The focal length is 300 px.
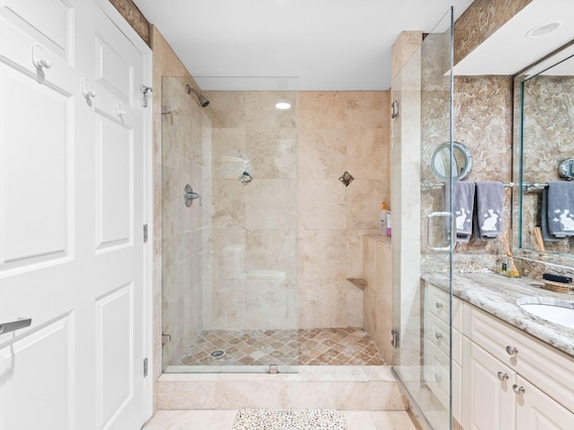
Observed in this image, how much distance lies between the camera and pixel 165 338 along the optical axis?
6.65 ft

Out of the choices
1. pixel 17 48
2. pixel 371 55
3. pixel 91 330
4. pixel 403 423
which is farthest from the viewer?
pixel 371 55

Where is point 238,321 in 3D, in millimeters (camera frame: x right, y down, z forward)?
(-349, 771, 2161)

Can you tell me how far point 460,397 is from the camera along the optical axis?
5.09 ft

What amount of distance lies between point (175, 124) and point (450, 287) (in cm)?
194

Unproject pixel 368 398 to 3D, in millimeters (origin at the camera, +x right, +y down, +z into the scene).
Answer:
(532, 1195, 1939)

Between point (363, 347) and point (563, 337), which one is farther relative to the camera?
point (363, 347)

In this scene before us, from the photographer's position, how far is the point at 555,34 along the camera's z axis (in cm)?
150

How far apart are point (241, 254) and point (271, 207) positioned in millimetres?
399

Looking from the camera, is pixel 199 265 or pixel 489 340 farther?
pixel 199 265

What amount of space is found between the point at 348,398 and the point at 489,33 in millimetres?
2282

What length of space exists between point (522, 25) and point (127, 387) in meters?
2.75

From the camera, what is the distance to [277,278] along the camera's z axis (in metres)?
2.17

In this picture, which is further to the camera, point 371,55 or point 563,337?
point 371,55

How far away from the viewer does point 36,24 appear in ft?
3.33

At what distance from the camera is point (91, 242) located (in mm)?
1297

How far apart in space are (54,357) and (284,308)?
137cm

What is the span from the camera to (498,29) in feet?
4.90

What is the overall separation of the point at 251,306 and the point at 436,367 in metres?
1.21

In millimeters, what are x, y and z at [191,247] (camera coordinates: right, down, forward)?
(-693, 233, 2169)

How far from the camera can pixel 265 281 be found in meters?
2.17

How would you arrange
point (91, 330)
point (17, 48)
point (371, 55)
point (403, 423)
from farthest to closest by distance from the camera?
point (371, 55)
point (403, 423)
point (91, 330)
point (17, 48)

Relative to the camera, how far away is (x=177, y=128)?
208 centimetres
